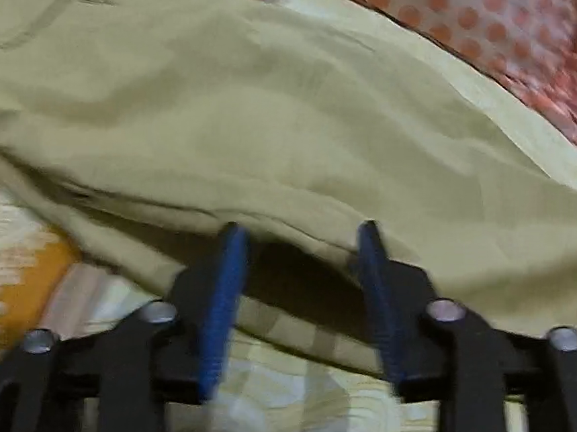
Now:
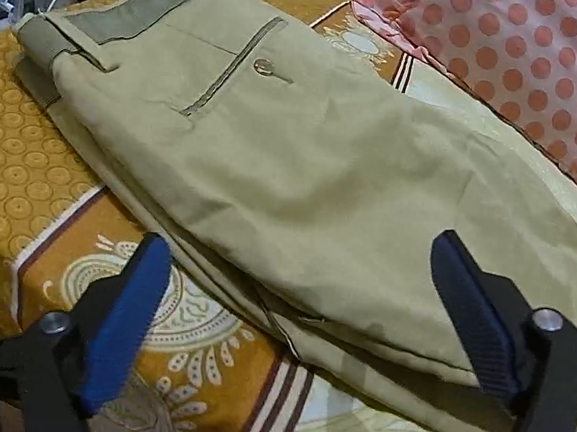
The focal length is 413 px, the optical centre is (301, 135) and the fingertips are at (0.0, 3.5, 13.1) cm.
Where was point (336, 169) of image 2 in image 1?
[143, 69]
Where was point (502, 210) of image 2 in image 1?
[374, 101]
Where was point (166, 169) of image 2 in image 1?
out of view
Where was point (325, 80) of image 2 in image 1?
out of view
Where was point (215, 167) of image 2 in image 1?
[15, 84]
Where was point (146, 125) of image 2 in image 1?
out of view
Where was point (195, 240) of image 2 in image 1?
out of view
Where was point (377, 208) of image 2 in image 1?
[199, 104]
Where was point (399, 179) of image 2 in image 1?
[230, 75]
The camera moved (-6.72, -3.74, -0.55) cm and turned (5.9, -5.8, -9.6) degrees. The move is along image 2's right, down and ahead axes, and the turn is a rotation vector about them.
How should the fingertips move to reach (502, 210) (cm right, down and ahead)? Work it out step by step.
In image 1: (374, 101)
Lens distortion: too large to triangulate
Estimated depth ≈ 28.3 cm
Right of the camera ≈ 15.3 cm
Down from the camera ≈ 5.8 cm
From the fingertips = (right, down, depth) − fingertips = (15.3, 5.8, 28.3) − (0.0, 3.5, 13.1) = (15.3, 2.3, 15.2) cm
Between the fingers? no
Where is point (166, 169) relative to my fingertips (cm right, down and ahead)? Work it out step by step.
In image 1: out of view, so can't triangulate
Estimated depth ≈ 14.8 cm
Right of the camera ≈ -5.0 cm
Down from the camera ≈ 1.3 cm
From the fingertips = (right, down, depth) − fingertips = (-5.0, 1.3, 14.8) − (0.0, 3.5, 13.1) = (-5.0, -2.2, 1.7) cm
Between the fingers? no
